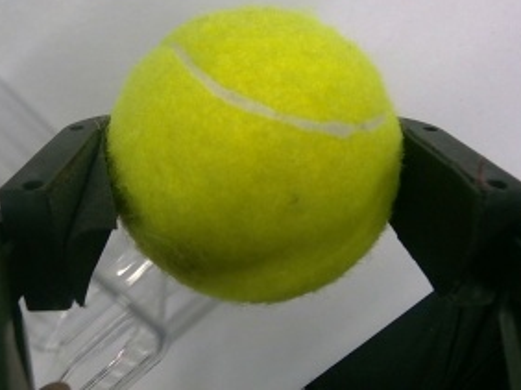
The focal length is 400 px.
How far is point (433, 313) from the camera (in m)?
0.305
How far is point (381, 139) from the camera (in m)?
0.085
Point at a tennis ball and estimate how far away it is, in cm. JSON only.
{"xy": [254, 145], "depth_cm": 7.5}
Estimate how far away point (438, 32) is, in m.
0.193
